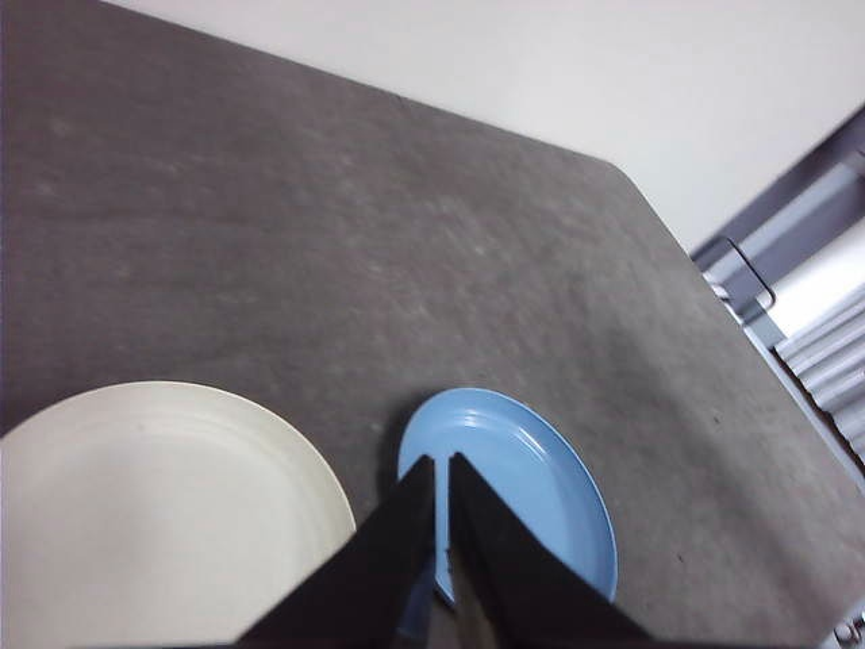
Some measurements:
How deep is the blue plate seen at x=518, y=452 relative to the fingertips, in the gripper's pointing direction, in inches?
14
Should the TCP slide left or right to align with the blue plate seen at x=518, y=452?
right
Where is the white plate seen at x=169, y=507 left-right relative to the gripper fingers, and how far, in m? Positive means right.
-0.15
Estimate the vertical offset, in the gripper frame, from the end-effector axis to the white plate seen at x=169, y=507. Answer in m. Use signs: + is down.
0.15
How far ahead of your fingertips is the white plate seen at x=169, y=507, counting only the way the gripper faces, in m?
0.18
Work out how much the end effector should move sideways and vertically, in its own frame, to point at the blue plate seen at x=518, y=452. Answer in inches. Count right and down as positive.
3, 9
